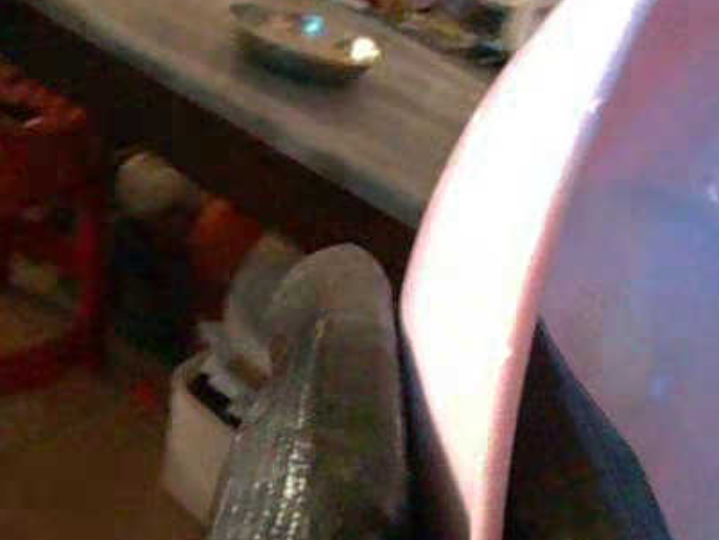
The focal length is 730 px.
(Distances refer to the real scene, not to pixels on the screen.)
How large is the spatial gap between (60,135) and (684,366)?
2.932 ft

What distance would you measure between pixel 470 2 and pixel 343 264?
0.978 m

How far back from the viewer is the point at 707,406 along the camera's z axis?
0.131 metres

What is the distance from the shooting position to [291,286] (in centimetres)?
8.4

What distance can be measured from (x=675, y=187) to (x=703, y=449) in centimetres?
4.8

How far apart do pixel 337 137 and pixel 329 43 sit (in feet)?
0.602

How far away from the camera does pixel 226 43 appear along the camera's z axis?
1.858 feet

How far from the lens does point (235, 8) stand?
23.15 inches

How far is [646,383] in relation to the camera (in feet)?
0.406

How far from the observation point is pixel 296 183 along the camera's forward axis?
456 mm

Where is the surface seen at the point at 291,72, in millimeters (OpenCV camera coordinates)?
(-53, -150, 544)

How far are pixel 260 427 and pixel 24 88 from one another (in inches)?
39.97

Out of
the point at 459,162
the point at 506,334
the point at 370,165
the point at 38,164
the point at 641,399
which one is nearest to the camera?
the point at 506,334

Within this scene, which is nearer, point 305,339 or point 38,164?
point 305,339

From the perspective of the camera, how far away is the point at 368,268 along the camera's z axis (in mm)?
85

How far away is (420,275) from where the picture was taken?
76mm

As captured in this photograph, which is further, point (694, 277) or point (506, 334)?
point (694, 277)

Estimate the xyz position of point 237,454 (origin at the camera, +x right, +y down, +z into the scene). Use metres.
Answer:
(-0.010, 0.015, 0.061)

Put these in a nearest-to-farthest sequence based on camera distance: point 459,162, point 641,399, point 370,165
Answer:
point 459,162 → point 641,399 → point 370,165

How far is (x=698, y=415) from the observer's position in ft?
0.427

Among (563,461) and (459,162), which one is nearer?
(563,461)

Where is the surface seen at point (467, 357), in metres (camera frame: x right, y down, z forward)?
(0.009, 0.007, 0.062)
